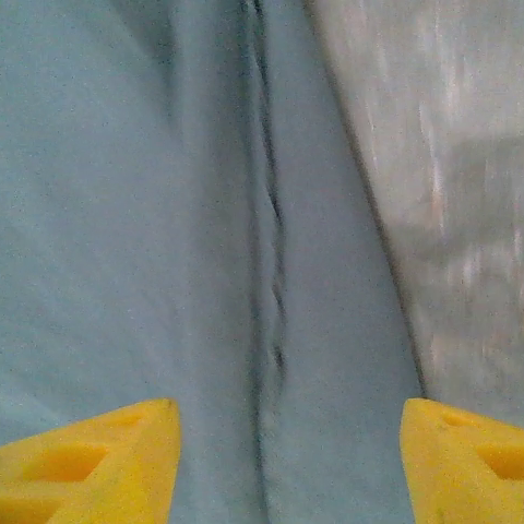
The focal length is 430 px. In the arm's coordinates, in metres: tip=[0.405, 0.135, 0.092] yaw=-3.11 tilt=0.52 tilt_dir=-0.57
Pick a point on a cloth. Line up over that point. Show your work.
Cloth: pixel (318, 328)
Where the gripper would land: (372, 326)
Error right in the image ≈ -0.020 m
Error up in the image ≈ -0.003 m
Image right, in the arm's axes = (cos(yaw), sin(yaw)) = (cos(-3.11), sin(-3.11)) = (-1.000, -0.032)
Image up, in the arm's axes = (-sin(yaw), cos(yaw)) = (0.032, -1.000)
Move = error right · image right + error up · image up = -0.020 · (-1.000, -0.032) + (-0.003) · (0.032, -1.000) = (0.020, 0.004) m
Target = tip + move = (0.405, 0.135) + (0.020, 0.004) = (0.425, 0.139) m
Distance to move = √(0.020² + 0.004²) = 0.02040 m
Lined up to begin with (within 0.02 m)? 0.02040 ≥ 0.02, so no
